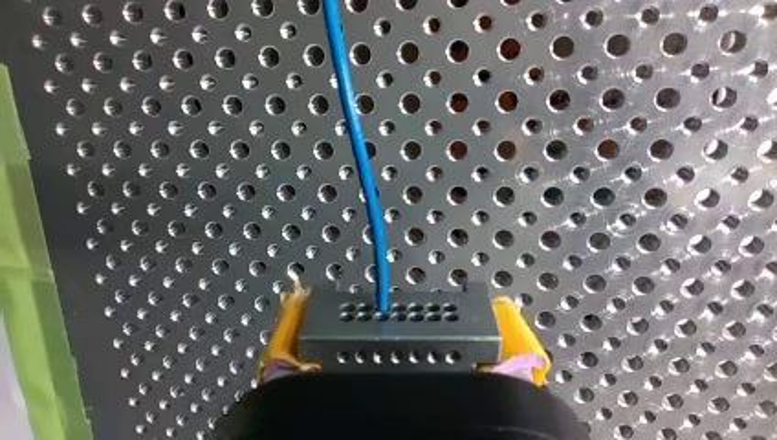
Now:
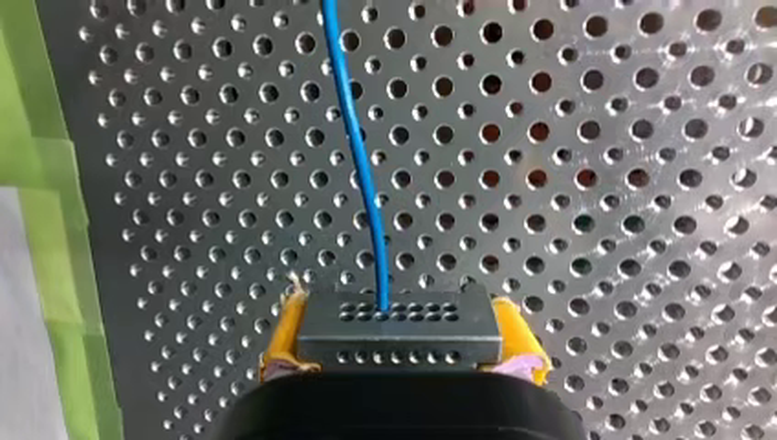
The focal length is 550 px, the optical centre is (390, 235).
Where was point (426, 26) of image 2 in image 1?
out of view
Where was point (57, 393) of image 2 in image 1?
[8, 343]
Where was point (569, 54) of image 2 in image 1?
out of view
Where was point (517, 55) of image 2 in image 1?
out of view
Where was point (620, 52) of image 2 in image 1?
out of view
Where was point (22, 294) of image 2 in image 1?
out of view
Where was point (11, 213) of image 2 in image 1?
out of view
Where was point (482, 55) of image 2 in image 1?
out of view
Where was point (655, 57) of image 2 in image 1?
out of view
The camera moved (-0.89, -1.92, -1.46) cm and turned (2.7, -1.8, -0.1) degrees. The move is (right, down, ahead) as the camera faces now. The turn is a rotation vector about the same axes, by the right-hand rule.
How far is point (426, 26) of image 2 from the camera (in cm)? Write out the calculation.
In image 1: out of view, so can't triangulate
Depth by eye ≈ 23.0 cm
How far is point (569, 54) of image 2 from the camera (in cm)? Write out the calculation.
In image 1: out of view, so can't triangulate
Depth by eye ≈ 22.4 cm
